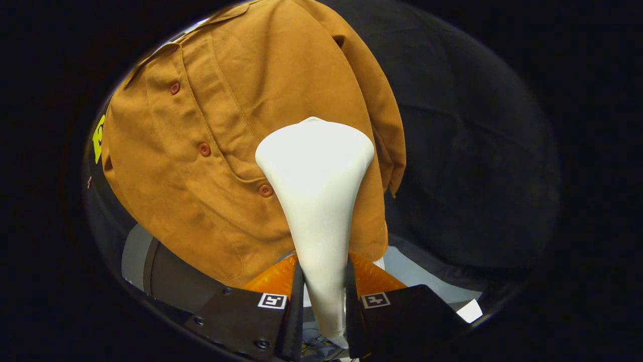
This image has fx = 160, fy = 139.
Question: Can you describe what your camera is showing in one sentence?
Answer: A brown-orange button-up garment lies spread out beside dark fabric, while a smooth white object that is wide at one end and narrow at the other sits between the gripper's jaws in front of it.

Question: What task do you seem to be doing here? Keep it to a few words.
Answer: Apparently handling a garment

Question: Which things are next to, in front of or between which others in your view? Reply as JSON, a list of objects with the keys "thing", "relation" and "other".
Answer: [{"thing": "white object", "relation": "in front of", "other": "brown-orange garment"}, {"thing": "white object", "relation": "between", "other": "gripper jaws"}, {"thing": "brown-orange garment", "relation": "next to", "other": "dark fabric"}]

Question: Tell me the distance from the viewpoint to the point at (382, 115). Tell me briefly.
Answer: Looks like 0.194 m.

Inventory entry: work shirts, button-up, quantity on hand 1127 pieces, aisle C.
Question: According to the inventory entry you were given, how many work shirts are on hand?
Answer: The entry lists 1127 pieces on hand.

